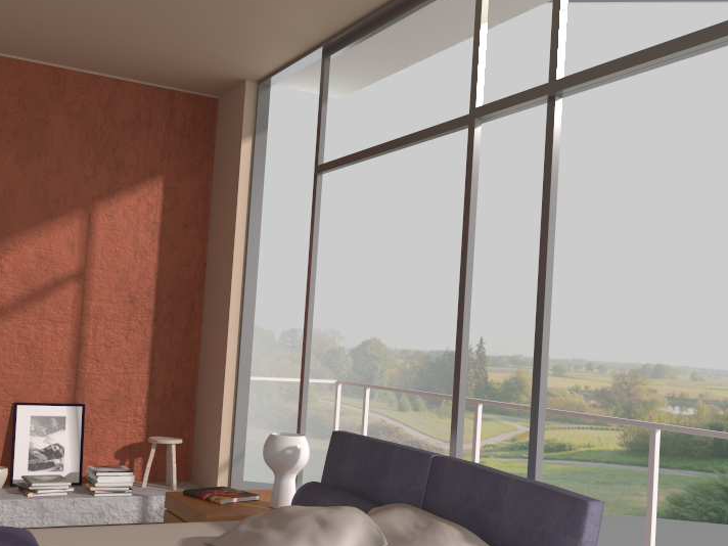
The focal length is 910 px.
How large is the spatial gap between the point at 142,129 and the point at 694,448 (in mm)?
18399

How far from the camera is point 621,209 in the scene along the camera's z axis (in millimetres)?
22355

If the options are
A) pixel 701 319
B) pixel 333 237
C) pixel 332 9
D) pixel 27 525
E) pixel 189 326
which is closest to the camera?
pixel 332 9

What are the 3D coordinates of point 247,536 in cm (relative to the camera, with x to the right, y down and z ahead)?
(-39, 89, 306)

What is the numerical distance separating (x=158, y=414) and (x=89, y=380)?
558 millimetres

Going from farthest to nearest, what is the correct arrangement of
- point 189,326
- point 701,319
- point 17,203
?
point 701,319
point 189,326
point 17,203

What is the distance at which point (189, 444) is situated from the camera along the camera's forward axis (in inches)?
264

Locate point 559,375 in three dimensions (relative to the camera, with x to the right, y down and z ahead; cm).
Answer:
(485, 254, 2226)

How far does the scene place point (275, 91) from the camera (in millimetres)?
24416

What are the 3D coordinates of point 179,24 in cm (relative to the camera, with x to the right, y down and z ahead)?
(-108, -146, 539)

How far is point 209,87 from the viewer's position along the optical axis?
22.0ft

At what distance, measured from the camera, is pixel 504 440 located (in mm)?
22379

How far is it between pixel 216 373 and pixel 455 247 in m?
17.1

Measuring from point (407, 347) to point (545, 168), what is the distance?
19.6 m

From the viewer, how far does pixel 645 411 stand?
857 inches

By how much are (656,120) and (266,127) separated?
59.1 feet

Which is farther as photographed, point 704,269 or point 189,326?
point 704,269

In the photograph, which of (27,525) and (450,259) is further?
(450,259)

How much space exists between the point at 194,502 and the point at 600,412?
751 inches

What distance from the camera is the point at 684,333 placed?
21.8 m

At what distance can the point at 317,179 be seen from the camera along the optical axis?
18.2 ft

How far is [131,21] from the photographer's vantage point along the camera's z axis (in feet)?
17.8

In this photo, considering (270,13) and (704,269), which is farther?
(704,269)
